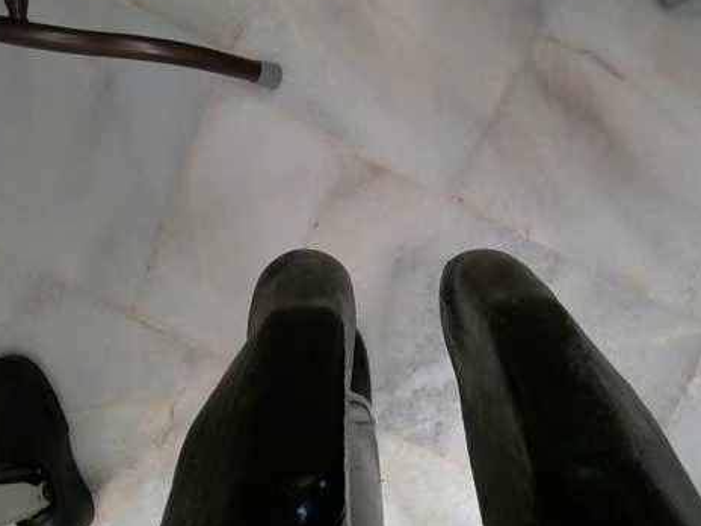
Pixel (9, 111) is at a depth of 64.9 cm.
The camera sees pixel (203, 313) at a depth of 65.1 cm.
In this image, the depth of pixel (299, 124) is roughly 64.6 cm.
